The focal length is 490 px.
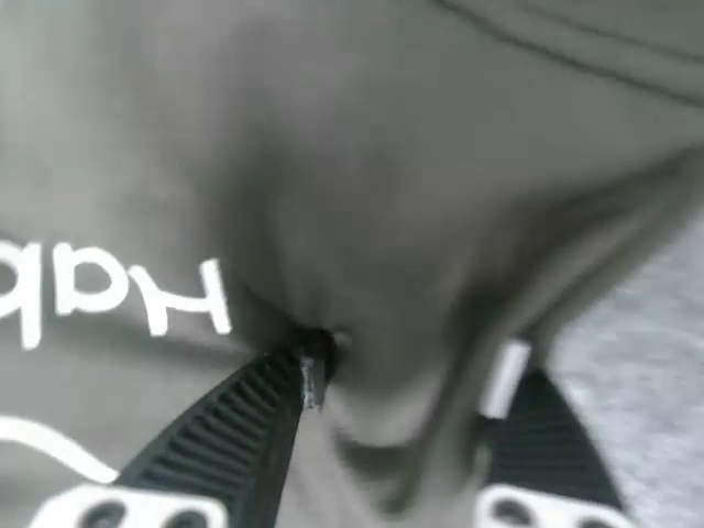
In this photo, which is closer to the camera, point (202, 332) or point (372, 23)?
point (372, 23)

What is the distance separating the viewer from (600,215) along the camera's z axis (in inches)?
3.86

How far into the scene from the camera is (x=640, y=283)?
0.351 ft

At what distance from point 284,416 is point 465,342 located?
0.141 ft

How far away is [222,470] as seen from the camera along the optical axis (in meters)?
0.085

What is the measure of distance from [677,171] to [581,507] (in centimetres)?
6.4

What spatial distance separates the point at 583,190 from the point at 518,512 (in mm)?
59

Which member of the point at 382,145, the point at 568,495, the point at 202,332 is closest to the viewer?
the point at 568,495

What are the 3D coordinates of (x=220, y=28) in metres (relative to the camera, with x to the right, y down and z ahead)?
(-0.026, -0.044, 0.093)

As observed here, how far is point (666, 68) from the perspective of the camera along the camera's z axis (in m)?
0.089

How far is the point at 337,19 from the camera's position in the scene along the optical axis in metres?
0.090

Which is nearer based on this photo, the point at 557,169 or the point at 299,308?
the point at 557,169

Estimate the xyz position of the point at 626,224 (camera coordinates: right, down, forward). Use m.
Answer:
(0.052, -0.008, 0.098)

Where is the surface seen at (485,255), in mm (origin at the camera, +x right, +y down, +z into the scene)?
(26, -2, 105)

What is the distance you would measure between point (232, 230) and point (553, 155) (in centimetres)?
6.9

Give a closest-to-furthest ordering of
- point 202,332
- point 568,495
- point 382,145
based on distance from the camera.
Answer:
point 568,495, point 382,145, point 202,332

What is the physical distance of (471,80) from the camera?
0.304 ft

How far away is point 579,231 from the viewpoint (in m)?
0.100

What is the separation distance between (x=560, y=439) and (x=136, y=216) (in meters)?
0.100

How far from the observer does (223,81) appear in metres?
0.098

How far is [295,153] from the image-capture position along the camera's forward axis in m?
0.102

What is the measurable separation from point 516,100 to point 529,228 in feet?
0.083

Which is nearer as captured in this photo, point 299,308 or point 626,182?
point 626,182
